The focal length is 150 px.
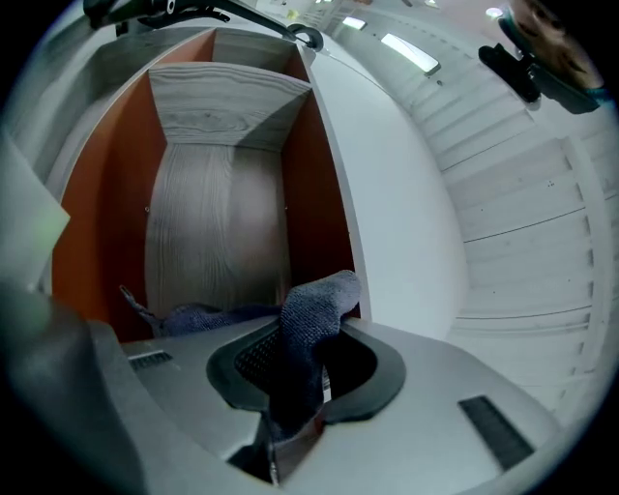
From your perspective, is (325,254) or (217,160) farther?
(217,160)

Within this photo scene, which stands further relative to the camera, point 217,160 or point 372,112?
point 372,112

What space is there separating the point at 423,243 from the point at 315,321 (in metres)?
0.531

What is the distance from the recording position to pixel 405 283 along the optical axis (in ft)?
1.106

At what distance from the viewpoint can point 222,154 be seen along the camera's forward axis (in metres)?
0.198

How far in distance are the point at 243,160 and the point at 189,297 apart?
222mm

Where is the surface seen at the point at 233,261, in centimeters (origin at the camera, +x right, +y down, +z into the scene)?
(-10.3, 2.4, 18.1)

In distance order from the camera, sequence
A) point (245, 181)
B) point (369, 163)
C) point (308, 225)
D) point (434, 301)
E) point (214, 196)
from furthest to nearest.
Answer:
point (434, 301), point (369, 163), point (245, 181), point (214, 196), point (308, 225)

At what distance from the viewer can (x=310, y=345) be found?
0.071m

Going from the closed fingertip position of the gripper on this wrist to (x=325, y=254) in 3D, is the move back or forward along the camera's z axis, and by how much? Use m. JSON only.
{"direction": "forward", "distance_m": 0.027}

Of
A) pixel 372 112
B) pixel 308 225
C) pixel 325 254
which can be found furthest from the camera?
pixel 372 112

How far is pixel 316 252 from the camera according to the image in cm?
14.7

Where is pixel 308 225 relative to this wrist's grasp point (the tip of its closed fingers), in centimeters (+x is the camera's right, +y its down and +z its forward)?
(0.4, -7.3, 5.5)

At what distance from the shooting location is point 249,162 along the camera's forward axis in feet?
0.712

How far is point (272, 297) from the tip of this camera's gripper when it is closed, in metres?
0.103

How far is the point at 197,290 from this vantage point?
0.153 metres

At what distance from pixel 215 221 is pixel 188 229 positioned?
0.125ft

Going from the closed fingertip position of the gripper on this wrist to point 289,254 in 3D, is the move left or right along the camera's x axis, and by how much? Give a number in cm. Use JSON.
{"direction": "left", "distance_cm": 2.5}

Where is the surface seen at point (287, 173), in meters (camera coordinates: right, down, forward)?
(-0.036, -0.110, 0.215)

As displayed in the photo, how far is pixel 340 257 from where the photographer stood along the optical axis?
0.113 m

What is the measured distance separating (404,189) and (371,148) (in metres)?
0.183

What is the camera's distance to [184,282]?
146 mm

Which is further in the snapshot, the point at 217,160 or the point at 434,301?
the point at 434,301

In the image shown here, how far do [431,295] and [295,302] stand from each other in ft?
1.877

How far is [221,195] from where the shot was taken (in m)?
0.189

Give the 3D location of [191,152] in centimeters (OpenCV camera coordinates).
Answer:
(-19.3, -14.7, 17.3)

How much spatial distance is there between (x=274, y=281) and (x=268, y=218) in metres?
0.096
